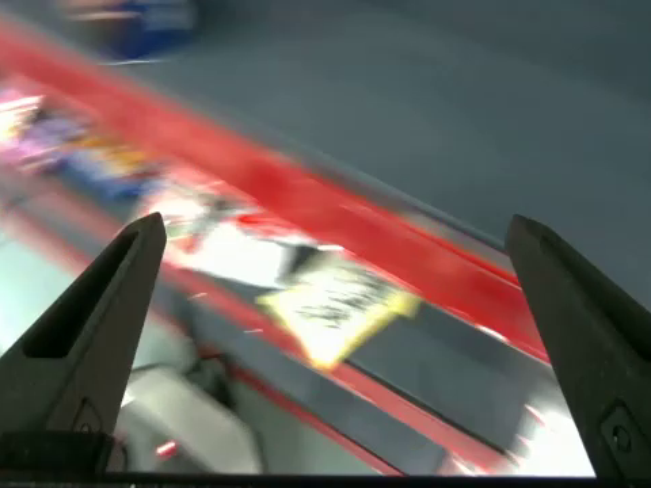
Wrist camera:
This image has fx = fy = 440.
does point (130, 107) sit further than 15 centimeters away from the lens -> yes
does point (318, 448) sit further than 70 centimeters away from the lens -> yes
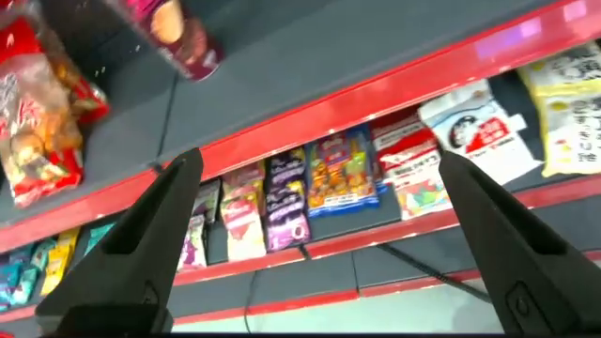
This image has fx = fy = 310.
does point (456, 145) sit further than 100 centimeters away from the lens -> no
does point (399, 23) sit further than 10 centimeters away from the lens -> yes
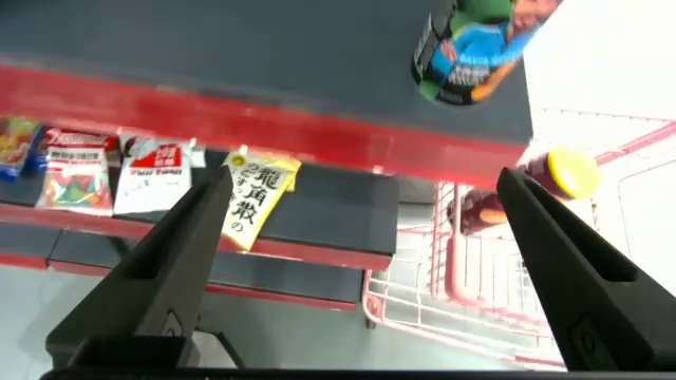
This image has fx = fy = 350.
does point (168, 121) sit further than 11 centimeters away from the lens -> yes
does point (258, 326) sit further than 200 centimeters away from the lens -> no
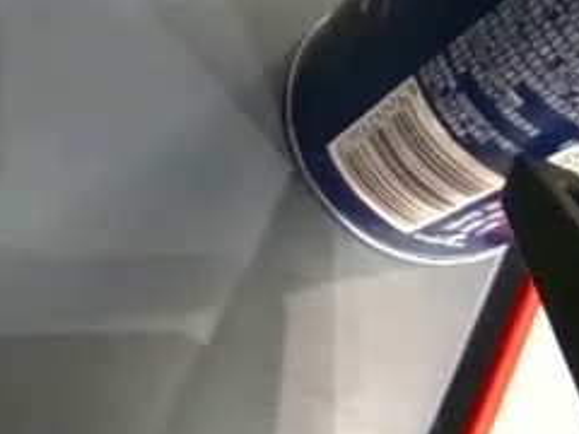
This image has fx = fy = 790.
does point (300, 196) sit further than 24 centimeters away from the lens -> no
does point (551, 278) sit further than 29 centimeters away from the lens -> no
